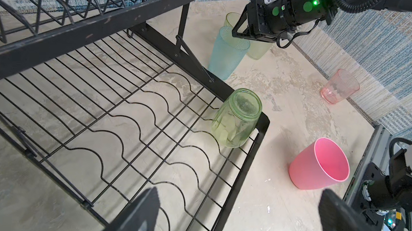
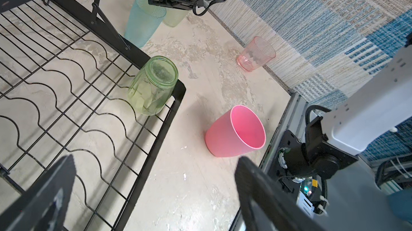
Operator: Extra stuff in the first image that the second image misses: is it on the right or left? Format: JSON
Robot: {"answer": "left"}
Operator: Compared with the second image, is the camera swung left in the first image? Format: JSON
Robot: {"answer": "yes"}
